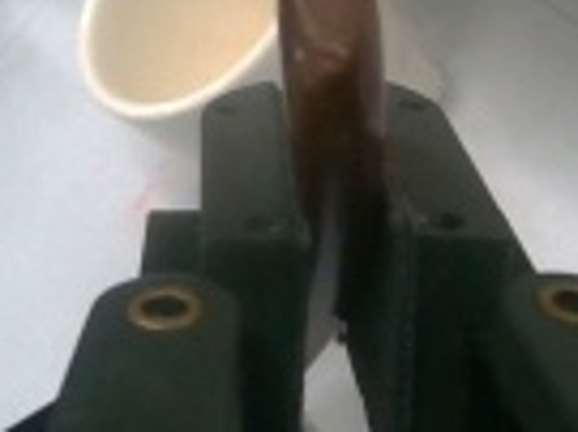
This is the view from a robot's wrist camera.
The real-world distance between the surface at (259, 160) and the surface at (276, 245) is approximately 15 millimetres.
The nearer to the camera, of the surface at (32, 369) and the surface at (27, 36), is the surface at (32, 369).
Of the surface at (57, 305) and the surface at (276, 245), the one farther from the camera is the surface at (57, 305).
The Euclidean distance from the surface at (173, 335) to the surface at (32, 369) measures 223 millimetres.
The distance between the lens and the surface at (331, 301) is 93 millimetres.
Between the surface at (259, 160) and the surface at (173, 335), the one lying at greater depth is the surface at (259, 160).
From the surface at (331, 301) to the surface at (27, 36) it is 287 millimetres.
